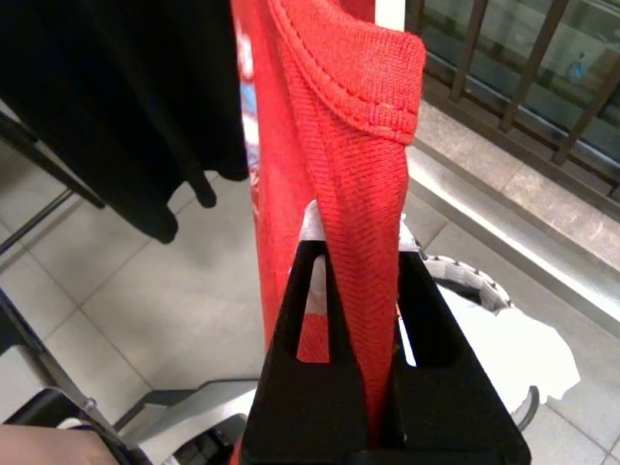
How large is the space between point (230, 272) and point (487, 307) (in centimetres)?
69.9

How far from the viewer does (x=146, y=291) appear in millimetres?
1344

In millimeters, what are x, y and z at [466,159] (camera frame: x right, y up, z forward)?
(325, 154, 1048)

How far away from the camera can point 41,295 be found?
1382 millimetres

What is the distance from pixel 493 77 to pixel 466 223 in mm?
337

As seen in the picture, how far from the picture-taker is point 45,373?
443 millimetres

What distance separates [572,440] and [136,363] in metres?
1.009

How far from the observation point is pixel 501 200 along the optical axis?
1.014 m

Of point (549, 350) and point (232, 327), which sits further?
point (232, 327)

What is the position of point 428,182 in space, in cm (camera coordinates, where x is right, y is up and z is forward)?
(28.5, 12.2, 121.6)

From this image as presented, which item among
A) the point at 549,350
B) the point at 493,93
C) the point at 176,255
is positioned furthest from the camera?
the point at 176,255

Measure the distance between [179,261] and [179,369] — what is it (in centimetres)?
30.0

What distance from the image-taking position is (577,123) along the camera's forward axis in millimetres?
897

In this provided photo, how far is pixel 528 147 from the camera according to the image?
97.7cm

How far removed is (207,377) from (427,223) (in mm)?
659

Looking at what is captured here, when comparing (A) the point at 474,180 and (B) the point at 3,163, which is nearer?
(A) the point at 474,180

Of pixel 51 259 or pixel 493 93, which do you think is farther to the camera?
pixel 51 259

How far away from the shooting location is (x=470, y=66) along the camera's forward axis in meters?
1.037

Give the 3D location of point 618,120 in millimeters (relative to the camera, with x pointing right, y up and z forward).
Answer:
(538, 197, 871)

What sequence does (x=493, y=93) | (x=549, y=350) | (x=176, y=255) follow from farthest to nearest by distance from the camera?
(x=176, y=255)
(x=493, y=93)
(x=549, y=350)

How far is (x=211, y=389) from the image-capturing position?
0.976 meters

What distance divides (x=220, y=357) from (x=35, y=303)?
56.6 cm

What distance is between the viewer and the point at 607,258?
0.930 metres
